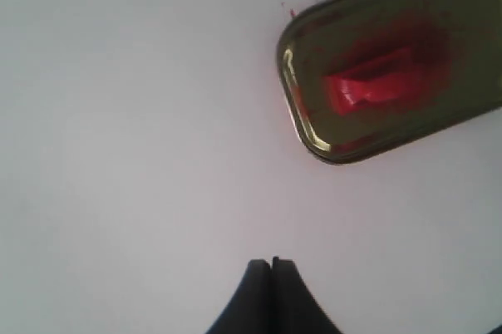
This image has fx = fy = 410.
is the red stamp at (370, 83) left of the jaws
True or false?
False.

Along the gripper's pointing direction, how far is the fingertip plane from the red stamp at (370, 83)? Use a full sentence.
The remaining forward travel before the fingers are even with the red stamp at (370, 83) is 12.7 centimeters.

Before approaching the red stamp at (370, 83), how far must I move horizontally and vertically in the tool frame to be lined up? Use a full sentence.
The sideways and vertical offset from the gripper's axis to the red stamp at (370, 83) is 5.6 centimeters to the right and 4.3 centimeters up.

